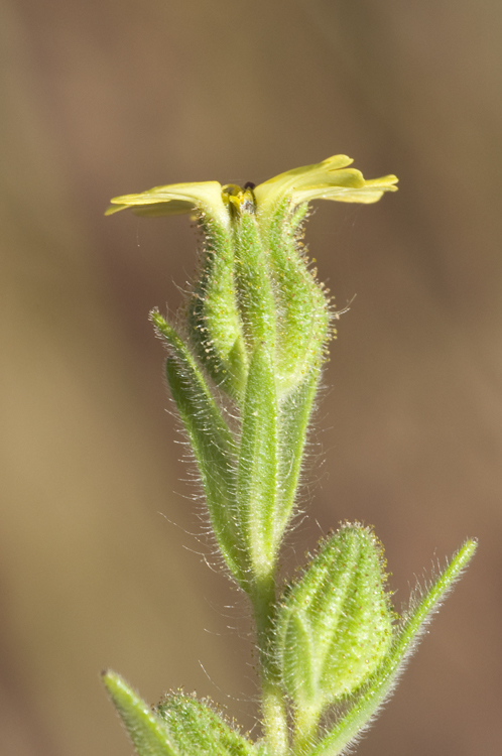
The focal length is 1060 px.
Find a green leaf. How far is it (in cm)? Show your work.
Position in the image: (206, 445)
Endpoints: (155, 311), (244, 582)
Size in the image = √((244 − 155)² + (582 − 311)²) = 285 px
True size ≈ 1.2 cm
Depth = focal length × true size ÷ size in the image = 1060 × 1.2 ÷ 285 = 4.5 cm
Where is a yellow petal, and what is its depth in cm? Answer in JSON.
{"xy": [322, 184], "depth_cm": 4.5}
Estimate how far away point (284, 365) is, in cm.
4.4
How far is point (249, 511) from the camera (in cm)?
4.3
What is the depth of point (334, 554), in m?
0.041
